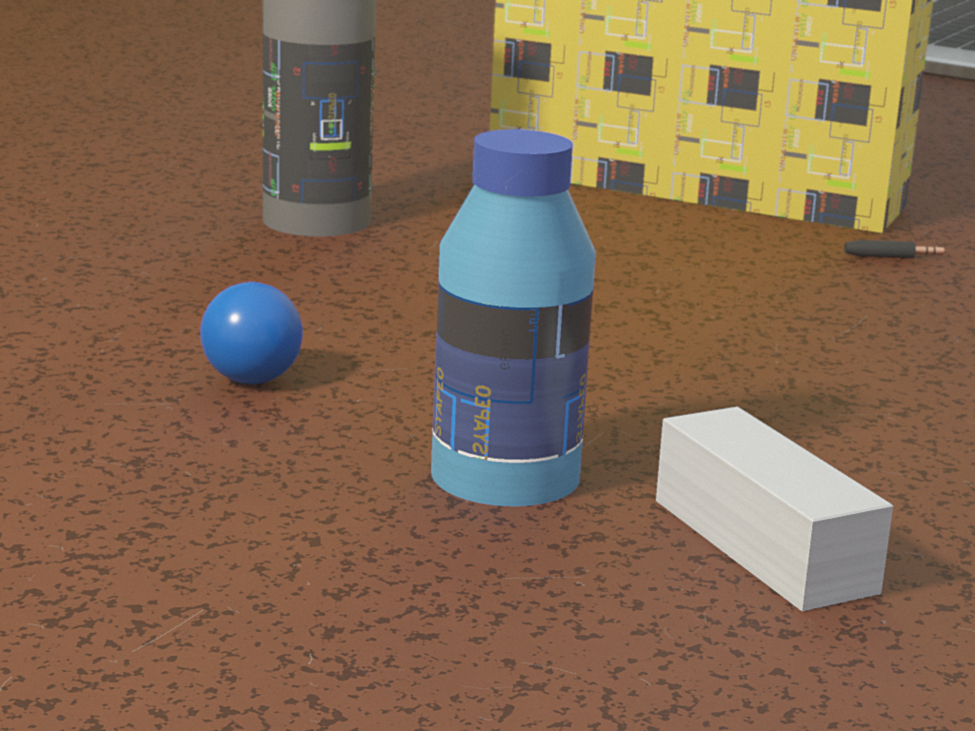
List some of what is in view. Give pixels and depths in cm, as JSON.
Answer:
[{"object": "ball", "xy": [251, 333], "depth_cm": 64.3}, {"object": "block", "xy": [774, 507], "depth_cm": 52.8}]

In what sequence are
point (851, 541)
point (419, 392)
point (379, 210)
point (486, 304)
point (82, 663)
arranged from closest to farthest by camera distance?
point (82, 663) < point (851, 541) < point (486, 304) < point (419, 392) < point (379, 210)

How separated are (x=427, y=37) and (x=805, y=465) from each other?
2.595 ft

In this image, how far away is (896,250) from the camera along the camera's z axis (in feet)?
2.760

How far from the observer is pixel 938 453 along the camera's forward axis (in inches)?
24.97

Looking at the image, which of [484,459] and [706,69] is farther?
[706,69]

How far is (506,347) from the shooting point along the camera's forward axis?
1.837 feet

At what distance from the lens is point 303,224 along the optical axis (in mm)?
834

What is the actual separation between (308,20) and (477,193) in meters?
0.269

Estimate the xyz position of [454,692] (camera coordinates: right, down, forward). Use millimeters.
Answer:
(-8, 84, 473)

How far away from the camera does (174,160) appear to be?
37.27 inches

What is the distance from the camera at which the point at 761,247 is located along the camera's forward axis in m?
0.851

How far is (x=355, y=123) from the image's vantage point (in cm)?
82.5

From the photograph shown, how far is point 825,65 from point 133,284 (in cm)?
33.9

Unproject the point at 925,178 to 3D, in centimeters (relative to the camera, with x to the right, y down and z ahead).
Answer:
(23.3, -9.9, 98.4)

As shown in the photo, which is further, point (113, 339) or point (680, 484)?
point (113, 339)

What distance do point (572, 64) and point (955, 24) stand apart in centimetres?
54.0

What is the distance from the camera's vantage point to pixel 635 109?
2.992ft
